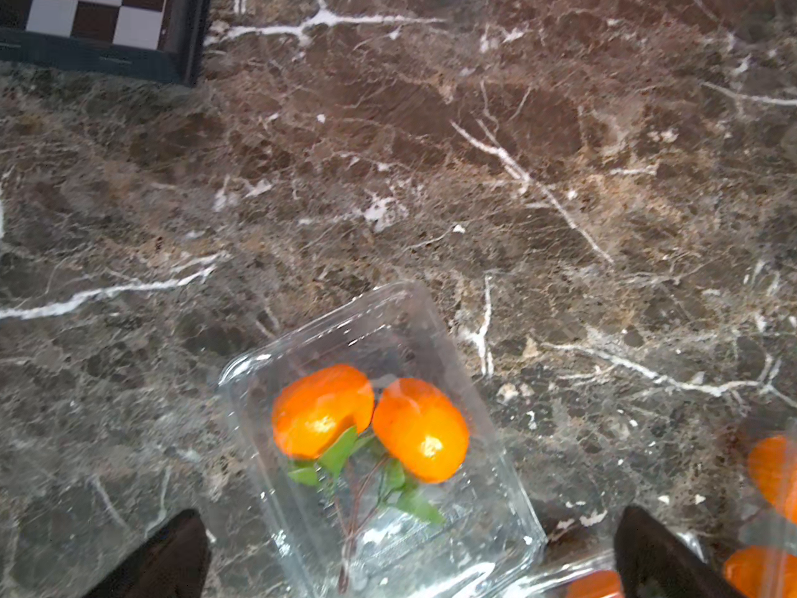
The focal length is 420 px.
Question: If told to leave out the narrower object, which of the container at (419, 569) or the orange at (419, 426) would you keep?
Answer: the container

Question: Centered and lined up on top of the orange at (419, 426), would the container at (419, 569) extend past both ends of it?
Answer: yes

